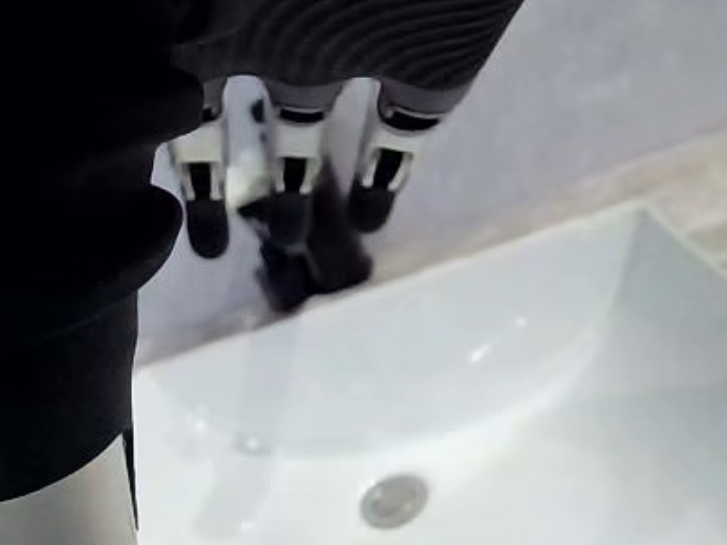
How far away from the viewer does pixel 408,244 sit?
Pixel 408,244 sits about 0.538 metres away.
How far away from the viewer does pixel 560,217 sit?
Pixel 560,217 sits about 0.473 metres away.
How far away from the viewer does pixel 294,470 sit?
Pixel 294,470 sits about 0.449 metres away.
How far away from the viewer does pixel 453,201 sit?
Pixel 453,201 sits about 0.537 metres away.
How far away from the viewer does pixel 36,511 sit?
Pixel 36,511 sits about 0.069 metres away.
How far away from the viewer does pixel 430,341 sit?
Pixel 430,341 sits about 0.460 metres away.
